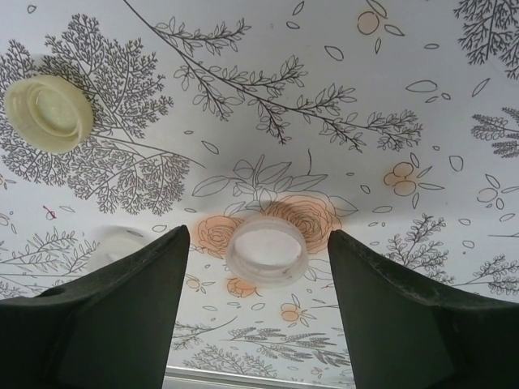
Q: Suppose a hand passes sideways just in front of the lens, blocking the white cap located at (267, 252) later than the pale yellow cap located at (49, 113). From which side, right or left, did it enter?
(A) left
(B) right
A: (A) left
Q: If air were blown at the pale yellow cap located at (49, 113) from the outside inward toward the photo's middle, which way would the pale yellow cap located at (49, 113) be pushed, left or right?
(A) left
(B) right
A: (B) right
Q: If your eyes travel up the frame, which of the white cap located at (267, 252) or the pale yellow cap located at (49, 113) is the final one they meet?
(A) the white cap
(B) the pale yellow cap
A: (B) the pale yellow cap
Q: Which of the white cap located at (267, 252) or the pale yellow cap located at (49, 113) would a wiper moving downward from the image's top border reach sooner?
(A) the white cap
(B) the pale yellow cap
A: (B) the pale yellow cap
